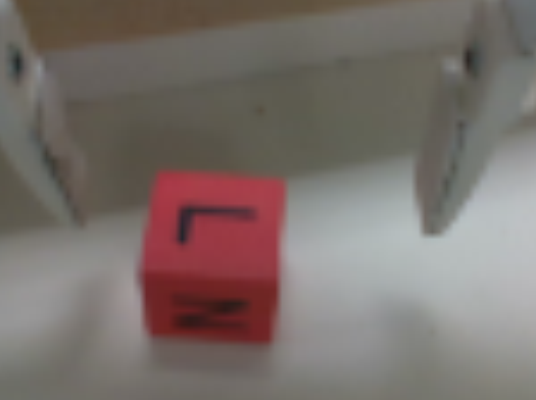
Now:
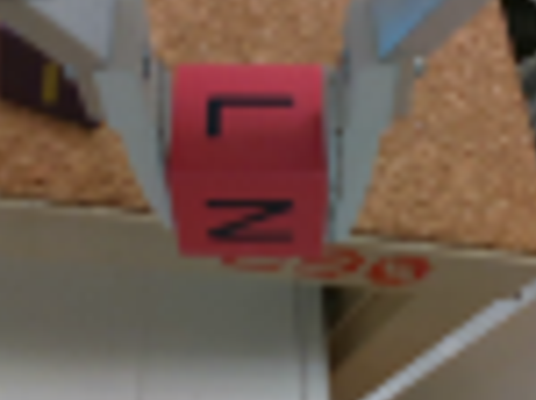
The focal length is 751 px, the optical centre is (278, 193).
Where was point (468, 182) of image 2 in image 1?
out of view
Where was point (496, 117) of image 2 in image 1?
out of view
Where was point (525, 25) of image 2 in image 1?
out of view
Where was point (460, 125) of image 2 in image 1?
out of view
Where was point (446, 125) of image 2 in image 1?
out of view
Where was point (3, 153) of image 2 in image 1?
out of view
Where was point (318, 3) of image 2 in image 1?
out of view
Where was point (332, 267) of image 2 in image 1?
out of view
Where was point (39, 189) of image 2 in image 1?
out of view
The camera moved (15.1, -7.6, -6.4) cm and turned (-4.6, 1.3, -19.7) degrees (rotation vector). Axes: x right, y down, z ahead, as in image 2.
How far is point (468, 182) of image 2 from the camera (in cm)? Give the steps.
Same point in image 1: out of view, so can't triangulate
Depth ≈ 29.0 cm
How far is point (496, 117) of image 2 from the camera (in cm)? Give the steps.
Same point in image 1: out of view, so can't triangulate
Depth ≈ 31.2 cm
